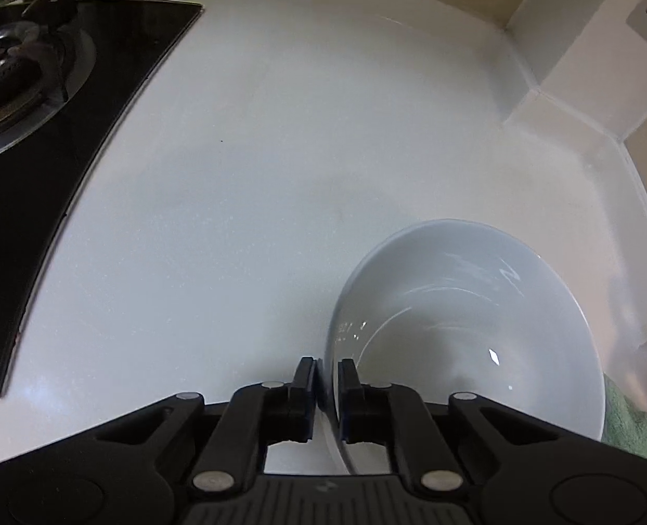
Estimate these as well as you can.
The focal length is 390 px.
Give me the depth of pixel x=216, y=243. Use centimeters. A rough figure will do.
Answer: 23 cm
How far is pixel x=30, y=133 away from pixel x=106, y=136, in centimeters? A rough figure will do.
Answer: 7 cm
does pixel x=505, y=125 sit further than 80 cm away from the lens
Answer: nope
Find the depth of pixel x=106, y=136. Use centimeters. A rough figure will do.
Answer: 24 cm
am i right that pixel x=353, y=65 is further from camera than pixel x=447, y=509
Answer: yep
